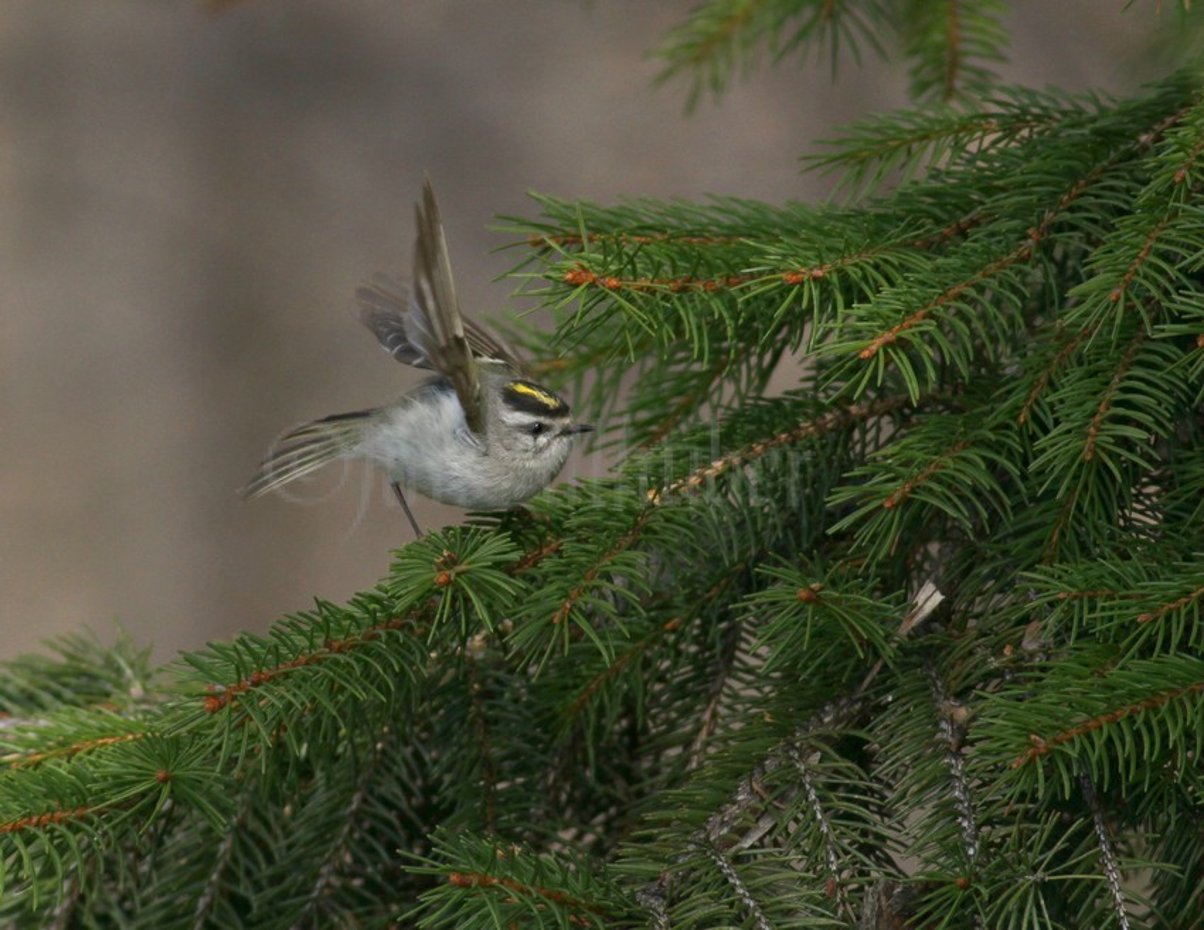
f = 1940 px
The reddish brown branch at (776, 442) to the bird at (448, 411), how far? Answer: Around 3.9 inches, point to point.
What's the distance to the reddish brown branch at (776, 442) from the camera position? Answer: Somewhere near 17.3 inches.
